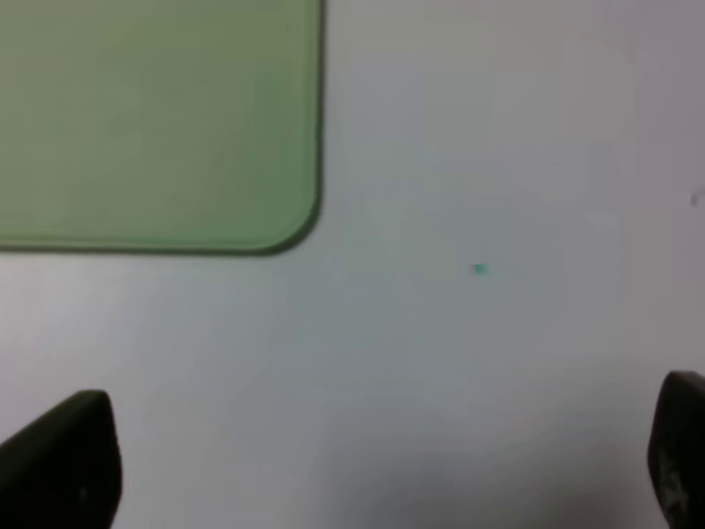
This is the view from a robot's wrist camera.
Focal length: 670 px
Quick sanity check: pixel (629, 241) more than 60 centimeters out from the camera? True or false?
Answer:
False
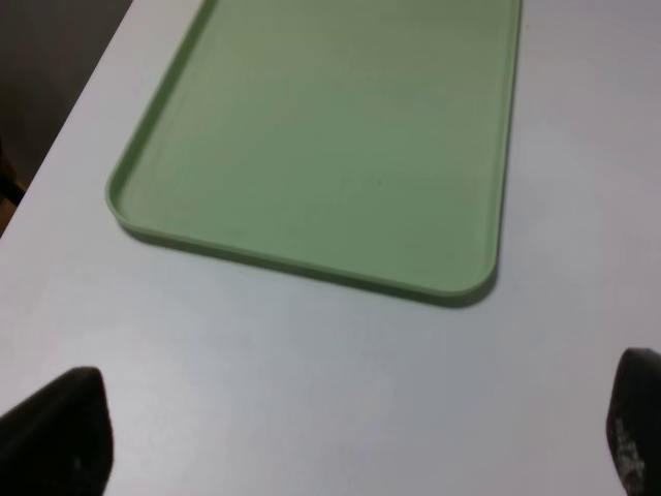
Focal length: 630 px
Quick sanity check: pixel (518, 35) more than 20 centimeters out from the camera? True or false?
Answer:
True
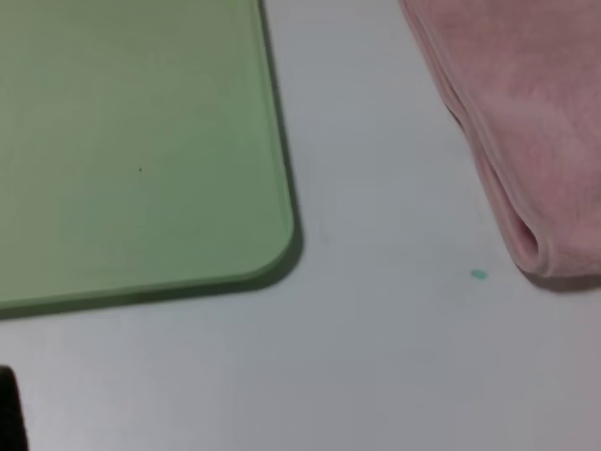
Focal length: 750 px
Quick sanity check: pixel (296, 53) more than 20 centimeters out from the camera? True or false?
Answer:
True
